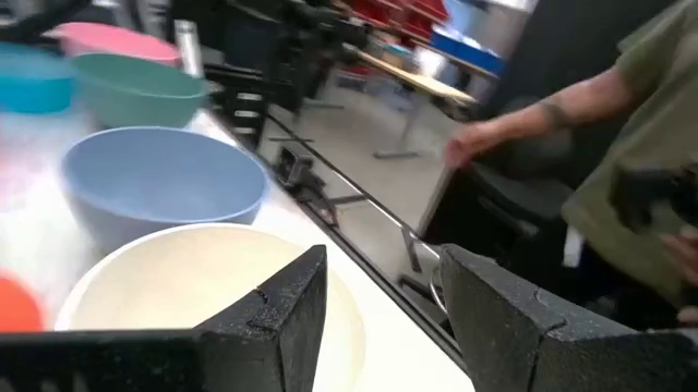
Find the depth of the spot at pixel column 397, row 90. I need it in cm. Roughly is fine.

359

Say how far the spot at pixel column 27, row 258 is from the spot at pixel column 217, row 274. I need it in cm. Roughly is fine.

14

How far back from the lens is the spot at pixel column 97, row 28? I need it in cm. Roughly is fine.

55

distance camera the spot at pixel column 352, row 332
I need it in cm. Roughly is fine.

23

